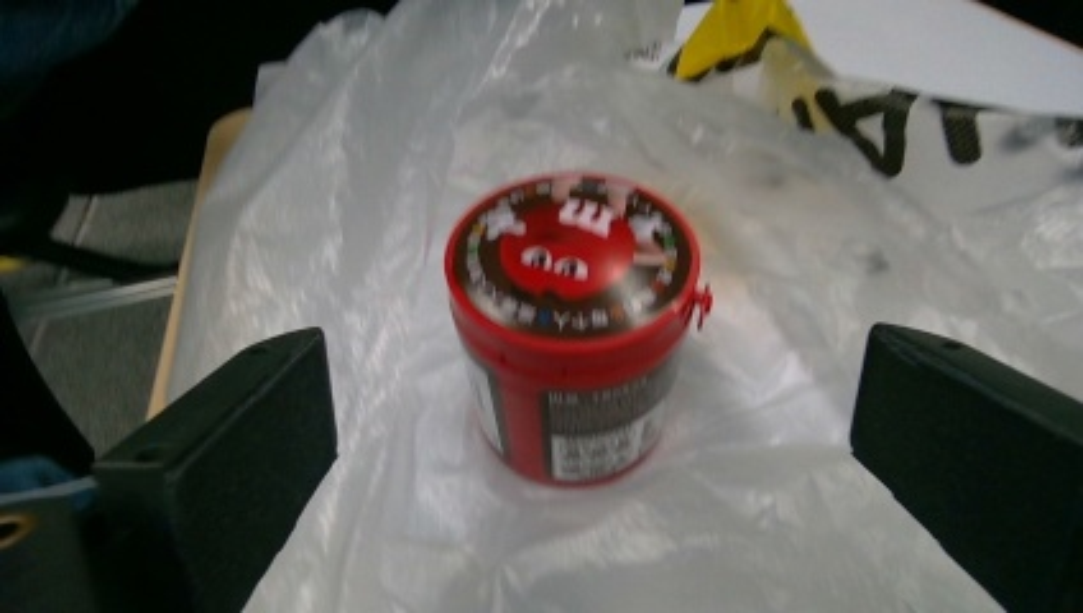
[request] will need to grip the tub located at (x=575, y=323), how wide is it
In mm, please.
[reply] 62 mm.
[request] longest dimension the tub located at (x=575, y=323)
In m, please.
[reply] 0.093 m.
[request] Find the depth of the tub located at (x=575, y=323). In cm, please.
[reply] 12.5 cm.
